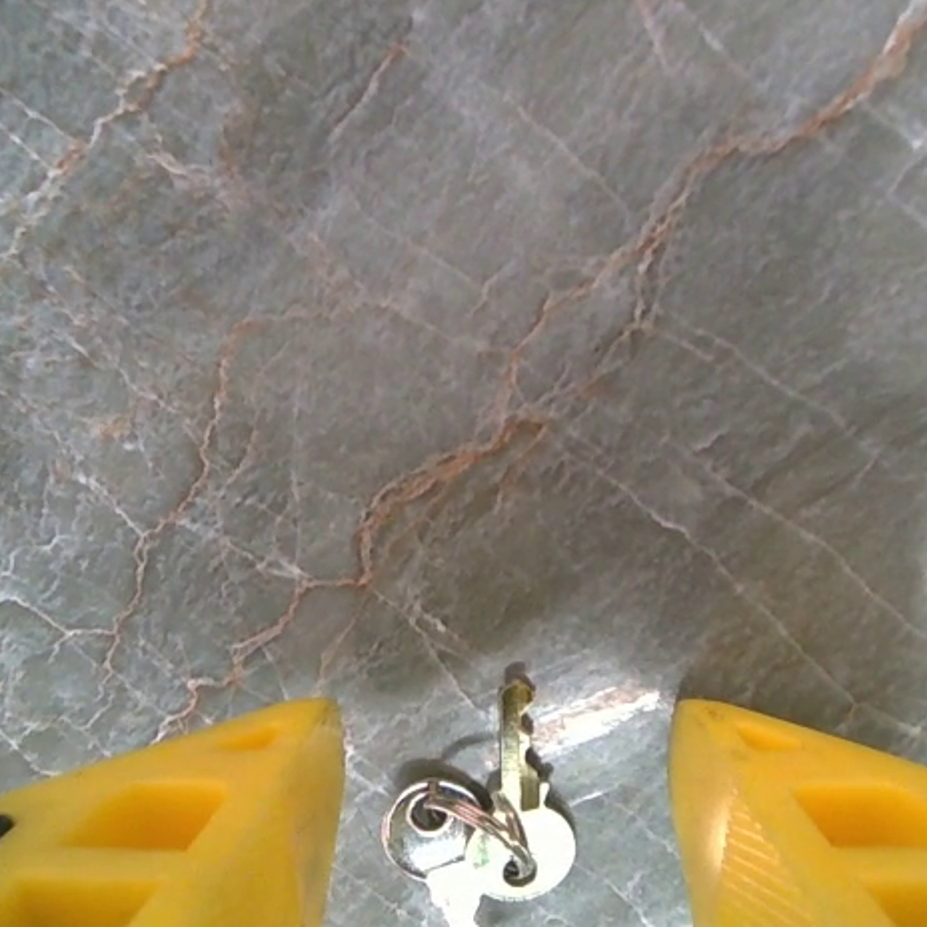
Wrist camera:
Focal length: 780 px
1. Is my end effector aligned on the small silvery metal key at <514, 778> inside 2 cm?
yes
